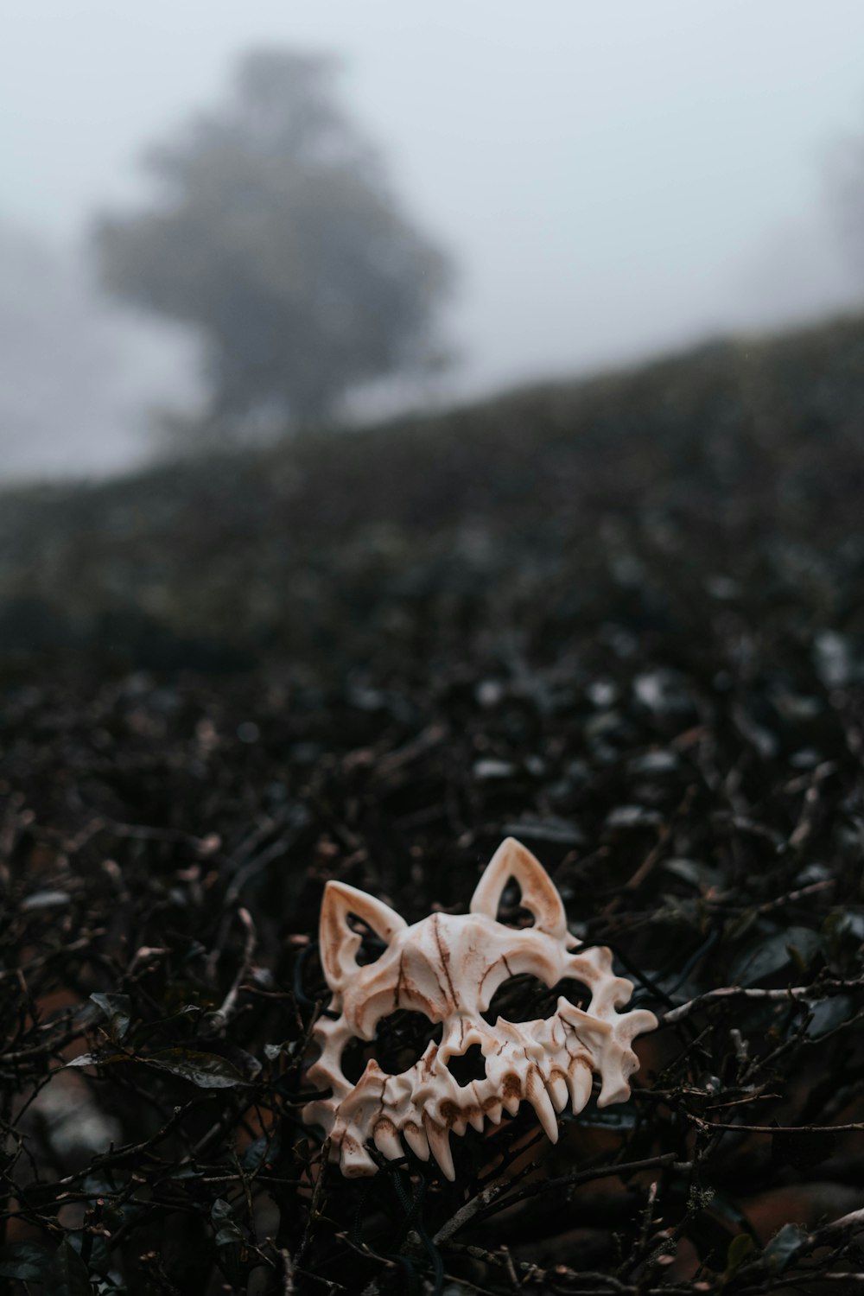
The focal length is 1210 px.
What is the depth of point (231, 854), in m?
0.99
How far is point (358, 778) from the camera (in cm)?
108.3
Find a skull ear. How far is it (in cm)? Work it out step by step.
Pixel: (345, 933)
Edges: (327, 982), (365, 893)
Size in the image = √((365 - 327)² + (982 - 893)²) = 97 px
Physical size ≈ 5.5 cm
Depth = focal length · physical size / size in the image = 1210 · 5.5 / 97 = 68.6 cm
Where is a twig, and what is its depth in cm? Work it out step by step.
Pixel: (241, 974)
Edges: (223, 1029), (250, 914)
Size in the image = √((250 - 223)² + (1029 - 914)²) = 118 px
Physical size ≈ 7.1 cm
Depth = focal length · physical size / size in the image = 1210 · 7.1 / 118 = 72.8 cm
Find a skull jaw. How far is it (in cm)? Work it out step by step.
Pixel: (446, 1101)
Edges: (303, 1119), (594, 1067)
Size in the image = √((594 - 303)² + (1119 - 1067)²) = 296 px
Physical size ≈ 15.2 cm
Depth = focal length · physical size / size in the image = 1210 · 15.2 / 296 = 62.1 cm
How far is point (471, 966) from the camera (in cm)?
65.7
